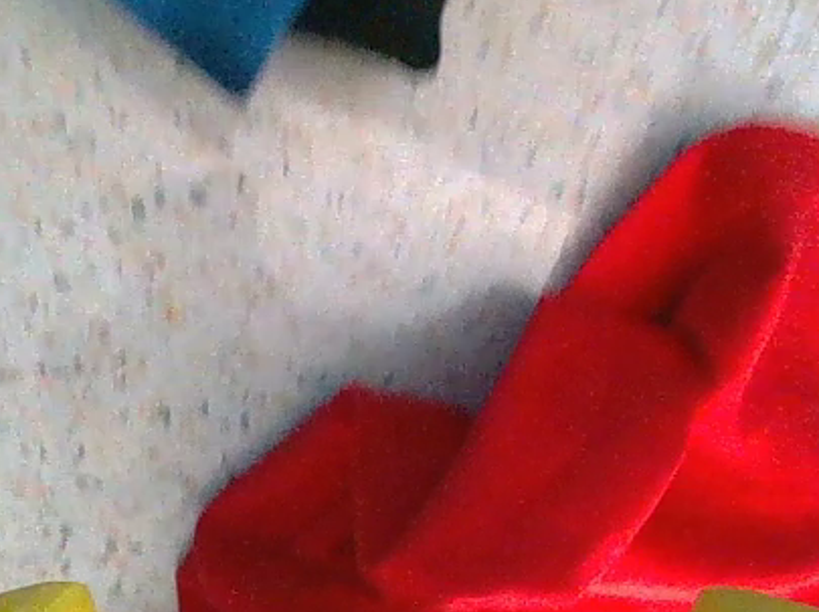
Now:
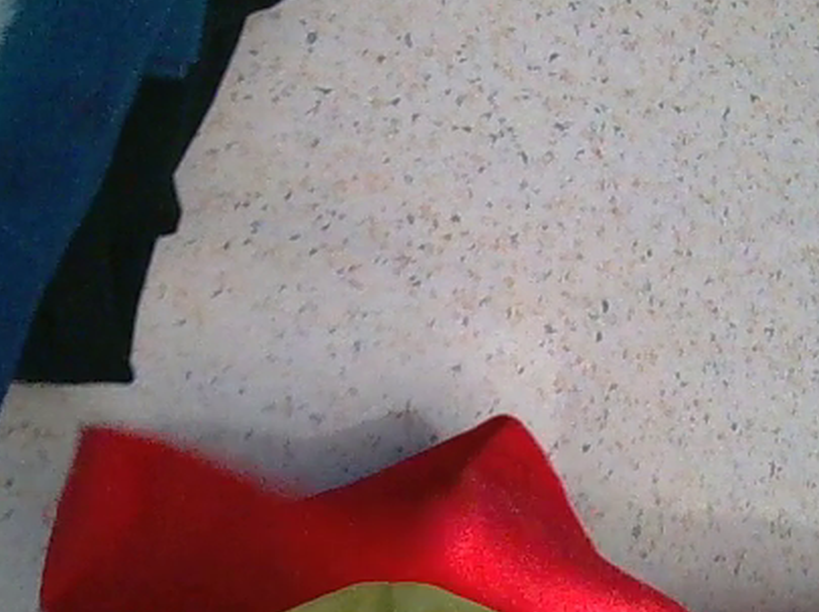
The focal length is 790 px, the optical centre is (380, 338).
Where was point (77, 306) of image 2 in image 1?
out of view
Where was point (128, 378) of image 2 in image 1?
[429, 63]
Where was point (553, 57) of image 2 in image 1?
out of view
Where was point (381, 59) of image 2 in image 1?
out of view
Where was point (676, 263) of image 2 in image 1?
out of view
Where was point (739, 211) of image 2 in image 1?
out of view
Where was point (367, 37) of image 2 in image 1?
out of view
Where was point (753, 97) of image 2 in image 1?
out of view
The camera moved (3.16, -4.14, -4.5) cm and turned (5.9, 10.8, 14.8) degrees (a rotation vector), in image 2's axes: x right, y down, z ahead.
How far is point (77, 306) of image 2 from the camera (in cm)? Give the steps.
Match in image 1: out of view, so can't triangulate
Depth ≈ 17.8 cm
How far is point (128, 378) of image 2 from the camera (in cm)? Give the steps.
Match in image 1: (429, 63)
Lens distortion: small
With the camera's turn undone = (429, 63) rotated by (-5.9, -10.8, -14.8) degrees = (221, 163)
Shift in y = 163 - 378 = -215 px
Pixels from centre = 163 - 338 = -175 px
Depth = (focal length * move down - pixels from centre * move ahead) / shift = (790 * (-4.14) - (-175) * (-4.5)) / (-215) = (-3270.6 - 787.5) / (-215) = -4058.1 / (-215) = 18.9 cm
